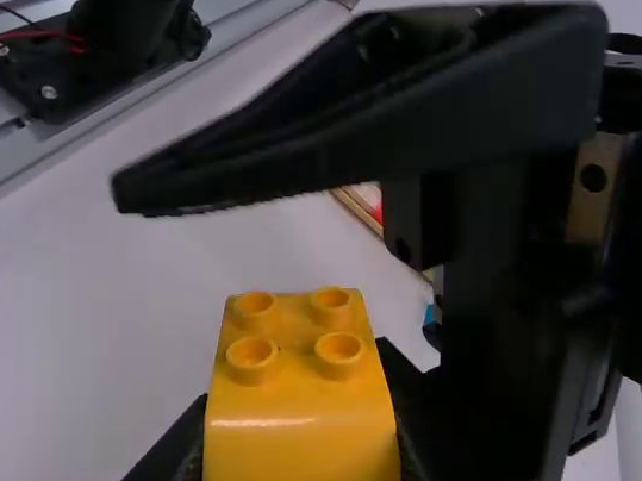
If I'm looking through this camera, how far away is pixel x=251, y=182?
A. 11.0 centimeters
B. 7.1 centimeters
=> B
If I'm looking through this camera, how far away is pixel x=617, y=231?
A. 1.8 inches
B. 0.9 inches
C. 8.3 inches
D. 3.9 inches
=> D
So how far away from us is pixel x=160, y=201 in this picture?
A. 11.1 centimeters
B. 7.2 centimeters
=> B
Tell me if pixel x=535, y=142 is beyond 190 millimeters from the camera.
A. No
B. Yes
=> A
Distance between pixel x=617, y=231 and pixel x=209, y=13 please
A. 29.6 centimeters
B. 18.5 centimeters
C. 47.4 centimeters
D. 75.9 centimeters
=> C
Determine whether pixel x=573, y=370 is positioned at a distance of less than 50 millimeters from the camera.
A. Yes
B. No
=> B
